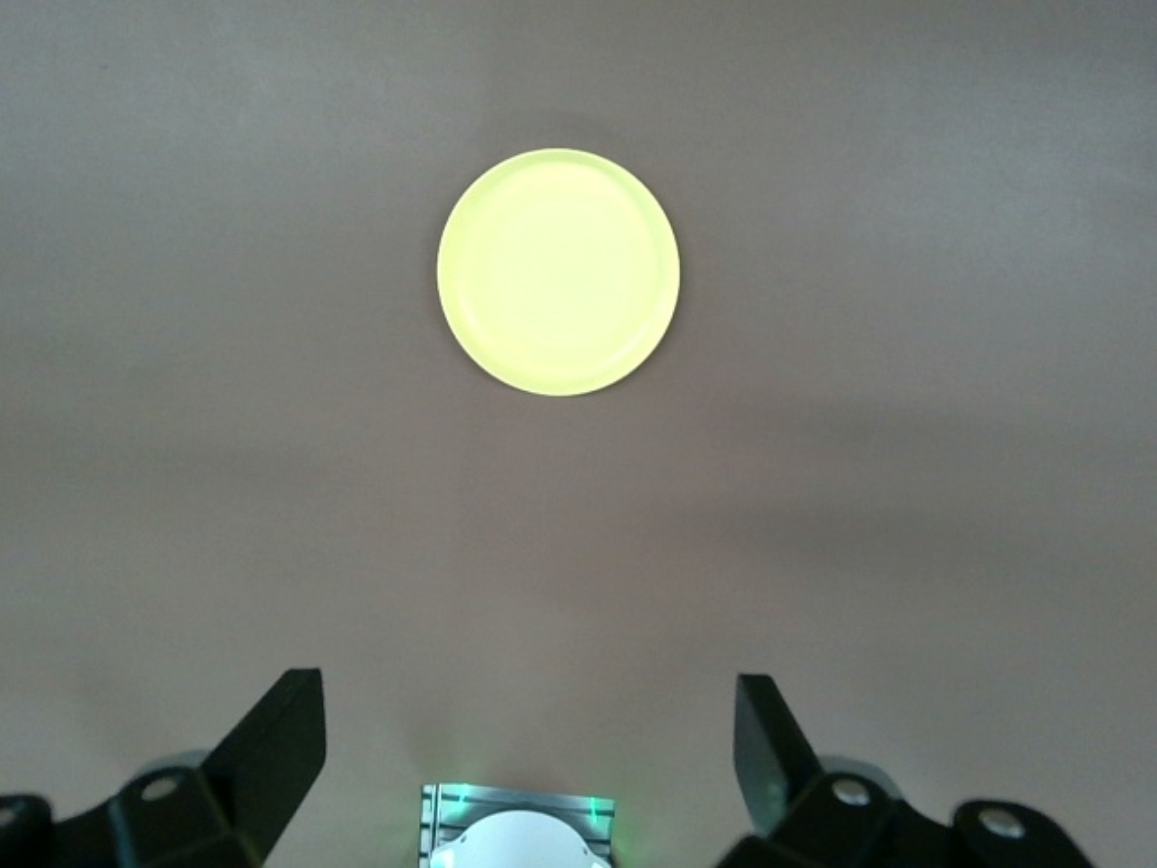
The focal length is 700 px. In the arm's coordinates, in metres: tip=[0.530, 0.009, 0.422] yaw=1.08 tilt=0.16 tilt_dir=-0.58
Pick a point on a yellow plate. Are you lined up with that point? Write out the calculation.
Yellow plate: at (555, 254)
Where the gripper would land: (571, 371)
Offset right in the image ≈ -0.010 m
Offset up in the image ≈ 0.092 m
Image right, in the arm's axes = (cos(yaw), sin(yaw)) = (cos(1.08), sin(1.08)) = (0.471, 0.882)
Image up, in the arm's axes = (-sin(yaw), cos(yaw)) = (-0.882, 0.471)
Move = offset right · image right + offset up · image up = -0.010 · (0.471, 0.882) + 0.092 · (-0.882, 0.471) = (-0.086, 0.035) m
Goal = tip + move = (0.530, 0.009) + (-0.086, 0.035) = (0.444, 0.044) m
Distance to move = √((-0.086)² + 0.035²) = 0.093 m
Lined up (within 0.02 m)? 0.093 ≥ 0.02, so no
